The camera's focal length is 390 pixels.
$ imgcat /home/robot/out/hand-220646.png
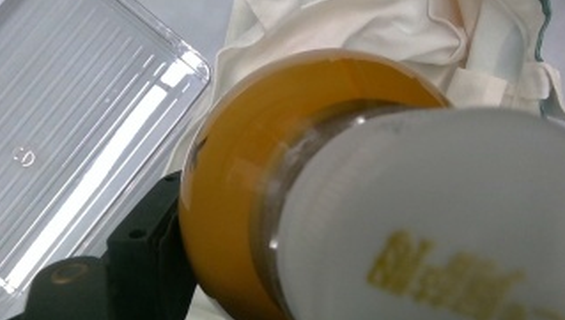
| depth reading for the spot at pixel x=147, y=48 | 29 cm |
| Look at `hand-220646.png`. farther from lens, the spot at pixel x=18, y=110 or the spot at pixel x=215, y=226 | the spot at pixel x=18, y=110 |
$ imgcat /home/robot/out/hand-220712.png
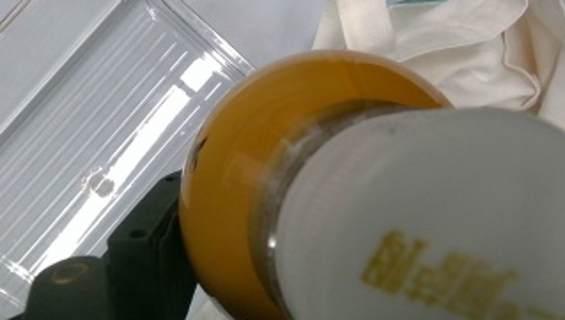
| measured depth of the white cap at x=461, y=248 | 5 cm |
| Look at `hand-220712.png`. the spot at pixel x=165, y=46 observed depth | 28 cm |
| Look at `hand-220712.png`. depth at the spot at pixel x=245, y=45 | 29 cm |
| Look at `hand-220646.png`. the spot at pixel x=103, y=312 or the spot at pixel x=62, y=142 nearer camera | the spot at pixel x=103, y=312 |
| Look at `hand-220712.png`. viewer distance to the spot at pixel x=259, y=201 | 8 cm |
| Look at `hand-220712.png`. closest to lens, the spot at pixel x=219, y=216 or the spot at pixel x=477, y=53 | the spot at pixel x=219, y=216 |
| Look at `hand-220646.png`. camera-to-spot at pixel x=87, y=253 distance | 29 cm |
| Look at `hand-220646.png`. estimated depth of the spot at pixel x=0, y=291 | 28 cm |
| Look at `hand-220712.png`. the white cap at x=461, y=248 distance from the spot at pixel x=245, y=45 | 27 cm |
